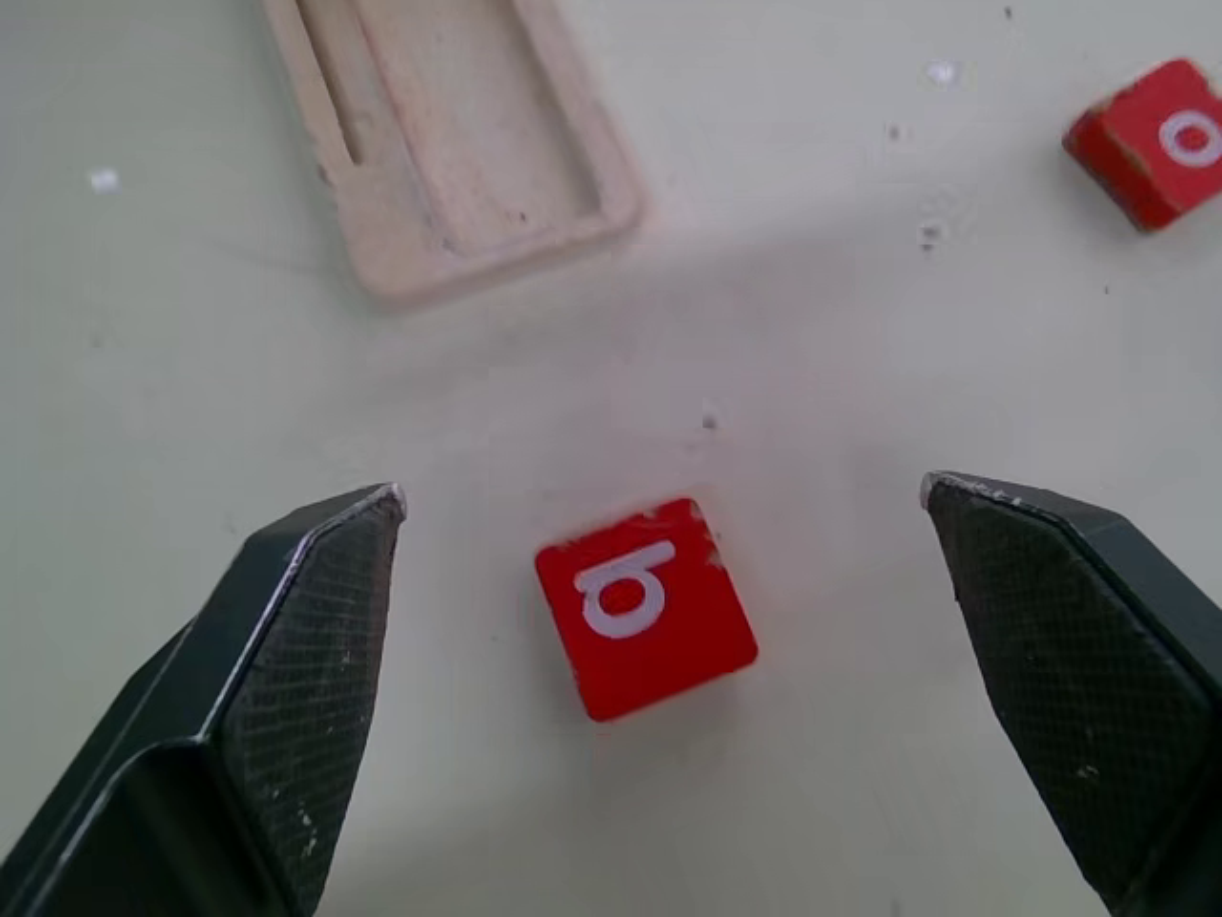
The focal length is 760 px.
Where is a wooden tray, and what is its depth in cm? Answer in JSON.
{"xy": [472, 163], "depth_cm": 15.3}
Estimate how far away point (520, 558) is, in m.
0.13
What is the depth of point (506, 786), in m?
0.12
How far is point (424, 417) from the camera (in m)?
0.14
